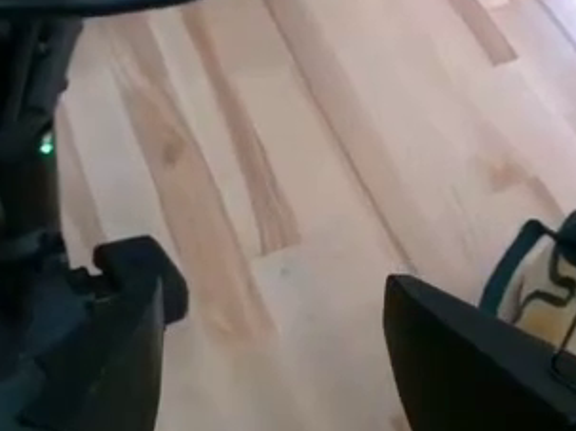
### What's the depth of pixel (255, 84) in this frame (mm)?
Roughly 485 millimetres from the viewpoint.

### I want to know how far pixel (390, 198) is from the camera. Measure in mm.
That's 450 millimetres.

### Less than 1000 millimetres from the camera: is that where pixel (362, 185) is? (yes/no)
Yes

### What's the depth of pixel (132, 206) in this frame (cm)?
That's 43.8 centimetres.

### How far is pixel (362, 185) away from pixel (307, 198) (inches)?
Roughly 1.6 inches.

